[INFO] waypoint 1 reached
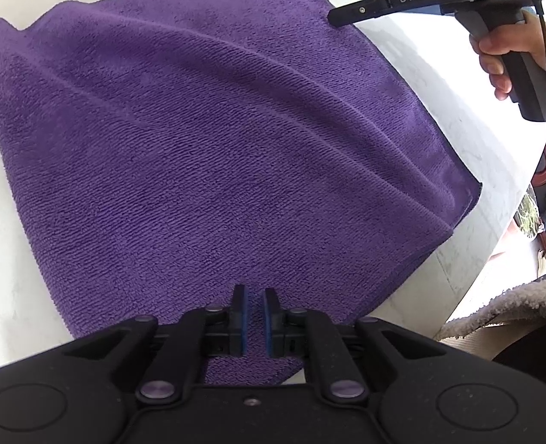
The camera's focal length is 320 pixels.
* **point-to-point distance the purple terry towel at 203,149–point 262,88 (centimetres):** 6
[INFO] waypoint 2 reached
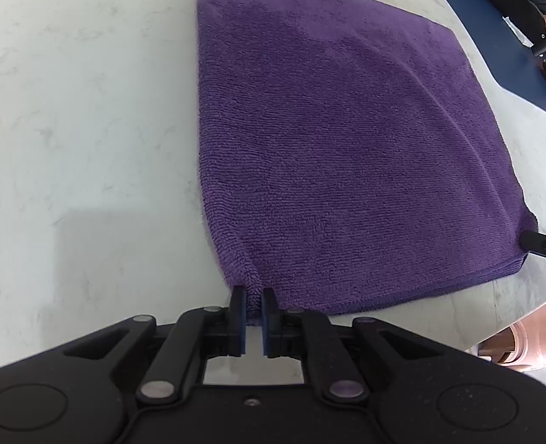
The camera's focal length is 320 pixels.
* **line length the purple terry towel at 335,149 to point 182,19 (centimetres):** 16
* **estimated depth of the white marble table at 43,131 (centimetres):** 16
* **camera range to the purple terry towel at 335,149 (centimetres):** 21
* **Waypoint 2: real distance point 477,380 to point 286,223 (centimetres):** 14
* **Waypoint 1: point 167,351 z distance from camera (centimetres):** 7
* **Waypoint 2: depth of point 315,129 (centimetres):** 21
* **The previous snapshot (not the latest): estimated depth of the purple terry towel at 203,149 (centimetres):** 18
